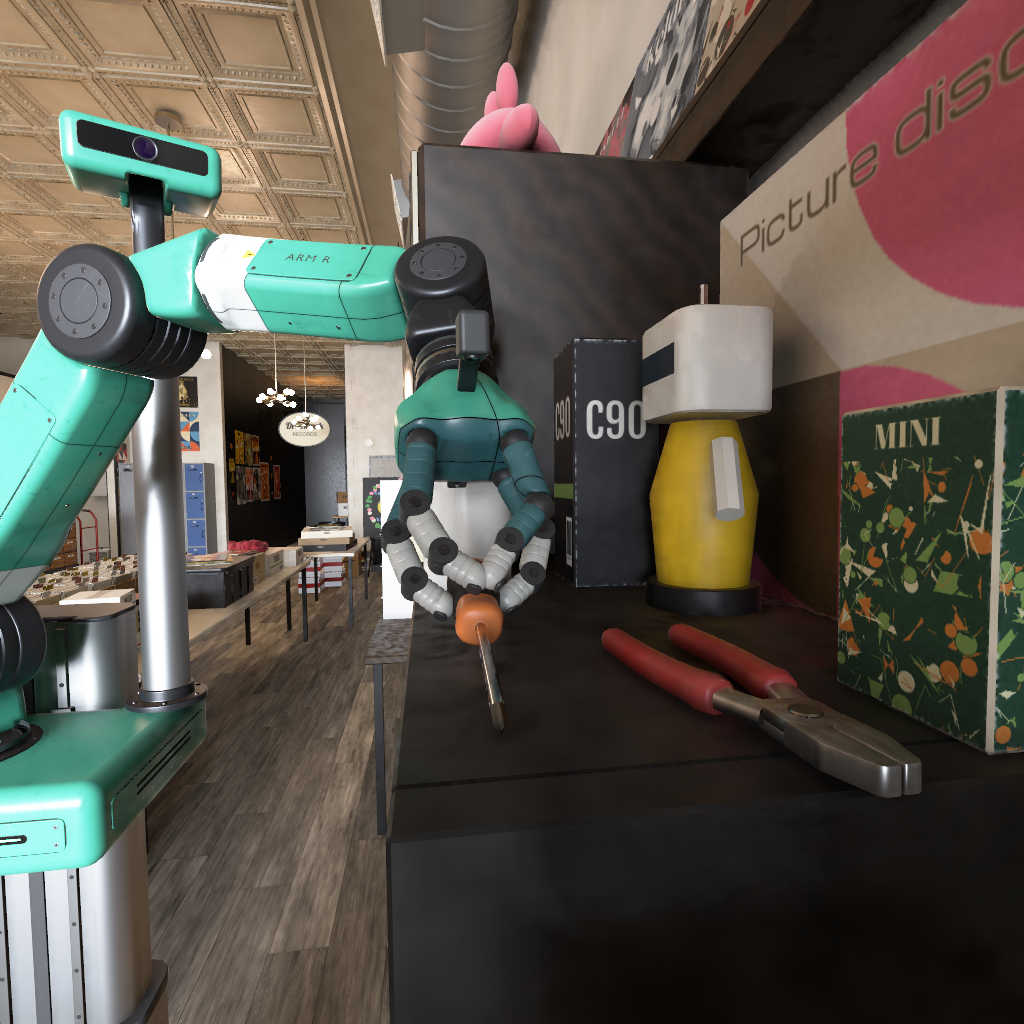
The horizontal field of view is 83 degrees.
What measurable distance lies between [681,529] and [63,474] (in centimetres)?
55.0

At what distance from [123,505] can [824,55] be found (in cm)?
1037.6

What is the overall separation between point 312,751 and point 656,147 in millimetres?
3209

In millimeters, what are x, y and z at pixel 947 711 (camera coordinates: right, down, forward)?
(160, 73, 211)

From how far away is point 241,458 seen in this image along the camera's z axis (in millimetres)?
10308

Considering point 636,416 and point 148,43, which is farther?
point 148,43

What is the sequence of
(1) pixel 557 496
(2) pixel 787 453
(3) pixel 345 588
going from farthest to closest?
(3) pixel 345 588
(1) pixel 557 496
(2) pixel 787 453

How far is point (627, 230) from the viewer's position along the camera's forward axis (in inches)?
24.15

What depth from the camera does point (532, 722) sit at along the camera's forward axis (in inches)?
8.98

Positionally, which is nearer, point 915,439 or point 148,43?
point 915,439

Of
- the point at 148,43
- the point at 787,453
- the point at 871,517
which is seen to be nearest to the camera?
the point at 871,517

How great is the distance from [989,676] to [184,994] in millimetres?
2239

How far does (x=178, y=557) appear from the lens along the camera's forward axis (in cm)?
71.3

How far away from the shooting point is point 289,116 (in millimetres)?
3631

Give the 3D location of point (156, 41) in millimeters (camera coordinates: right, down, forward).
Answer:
(-1854, -2453, 3006)

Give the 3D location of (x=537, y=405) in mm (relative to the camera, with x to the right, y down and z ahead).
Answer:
(27, -112, 609)

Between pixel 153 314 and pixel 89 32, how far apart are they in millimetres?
3822

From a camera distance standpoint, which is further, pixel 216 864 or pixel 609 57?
pixel 216 864

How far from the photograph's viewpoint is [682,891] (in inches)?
6.61

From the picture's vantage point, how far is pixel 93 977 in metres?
0.723

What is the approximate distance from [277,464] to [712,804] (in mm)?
13718

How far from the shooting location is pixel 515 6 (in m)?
1.763

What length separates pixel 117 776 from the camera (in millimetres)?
558
